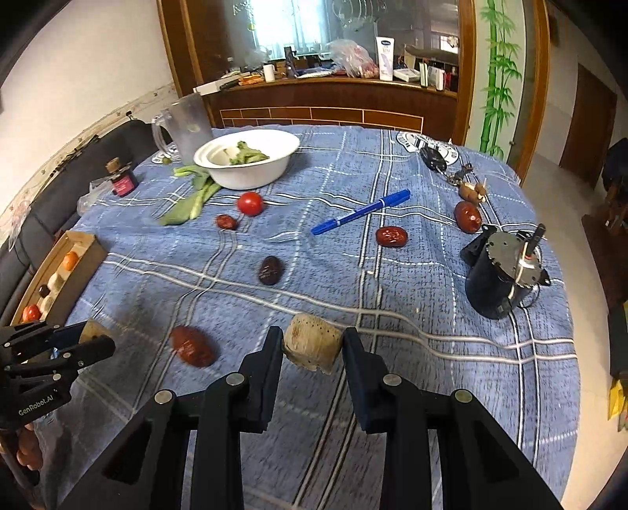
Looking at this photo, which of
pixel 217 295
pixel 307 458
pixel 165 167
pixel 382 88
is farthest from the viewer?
pixel 382 88

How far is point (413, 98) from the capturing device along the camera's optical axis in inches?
22.15

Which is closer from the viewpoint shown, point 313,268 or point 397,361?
point 397,361

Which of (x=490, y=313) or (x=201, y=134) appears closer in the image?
(x=490, y=313)

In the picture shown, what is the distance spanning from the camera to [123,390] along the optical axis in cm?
15.2

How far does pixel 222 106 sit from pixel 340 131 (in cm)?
90.9

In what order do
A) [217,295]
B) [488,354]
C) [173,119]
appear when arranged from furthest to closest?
[173,119]
[217,295]
[488,354]

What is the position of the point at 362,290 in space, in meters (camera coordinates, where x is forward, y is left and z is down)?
(0.195, -0.043, 0.017)

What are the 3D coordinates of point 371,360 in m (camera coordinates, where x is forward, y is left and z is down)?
(0.090, -0.025, 0.036)

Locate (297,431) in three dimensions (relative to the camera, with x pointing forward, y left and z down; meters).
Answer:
(0.135, 0.009, 0.107)

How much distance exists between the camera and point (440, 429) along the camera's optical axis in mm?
60

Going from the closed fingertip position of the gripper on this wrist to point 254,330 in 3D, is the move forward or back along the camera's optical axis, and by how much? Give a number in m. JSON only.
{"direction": "forward", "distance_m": 0.057}

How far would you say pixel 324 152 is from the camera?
0.367m

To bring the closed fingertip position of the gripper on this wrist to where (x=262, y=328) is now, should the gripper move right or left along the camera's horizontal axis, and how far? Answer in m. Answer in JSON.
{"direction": "left", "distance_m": 0.039}

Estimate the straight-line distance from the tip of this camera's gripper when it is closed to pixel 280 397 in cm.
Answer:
6.1

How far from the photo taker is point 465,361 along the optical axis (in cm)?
14.4

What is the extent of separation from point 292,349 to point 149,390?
15.5 cm

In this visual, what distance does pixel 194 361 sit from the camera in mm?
156

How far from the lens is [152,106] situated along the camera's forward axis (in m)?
1.028

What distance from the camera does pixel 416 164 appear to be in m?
0.320

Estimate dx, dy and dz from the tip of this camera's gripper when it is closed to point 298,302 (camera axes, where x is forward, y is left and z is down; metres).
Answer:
(0.070, 0.010, -0.010)

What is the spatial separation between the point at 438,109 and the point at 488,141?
275 mm

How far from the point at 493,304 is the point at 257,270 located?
211mm

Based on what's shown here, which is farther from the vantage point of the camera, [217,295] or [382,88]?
[382,88]

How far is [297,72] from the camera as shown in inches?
30.11

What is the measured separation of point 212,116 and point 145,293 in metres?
1.250

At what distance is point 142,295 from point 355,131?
0.455 metres
